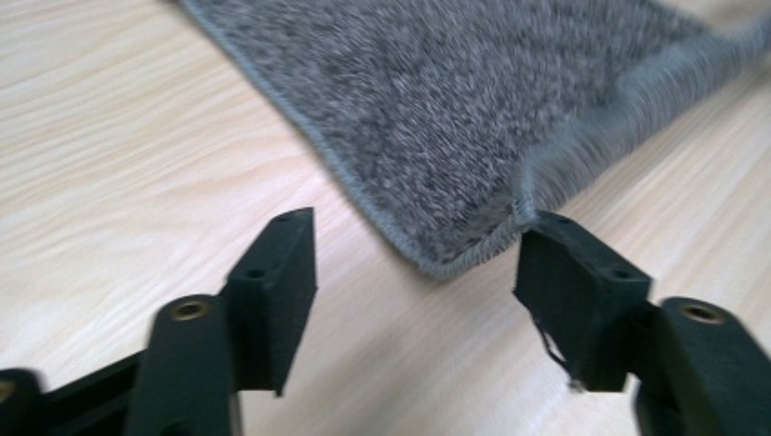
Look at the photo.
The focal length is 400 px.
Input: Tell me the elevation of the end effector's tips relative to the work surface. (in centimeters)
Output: 3.8 cm
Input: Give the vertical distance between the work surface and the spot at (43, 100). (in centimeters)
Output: 0.0 cm
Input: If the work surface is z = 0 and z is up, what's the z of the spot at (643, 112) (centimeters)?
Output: 1.7 cm
